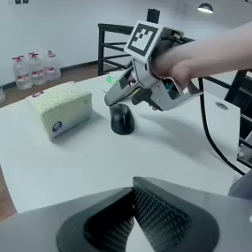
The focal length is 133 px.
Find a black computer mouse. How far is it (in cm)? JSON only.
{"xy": [122, 119], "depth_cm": 32.3}
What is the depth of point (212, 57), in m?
0.16
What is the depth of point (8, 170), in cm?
20.2
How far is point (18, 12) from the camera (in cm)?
139.7
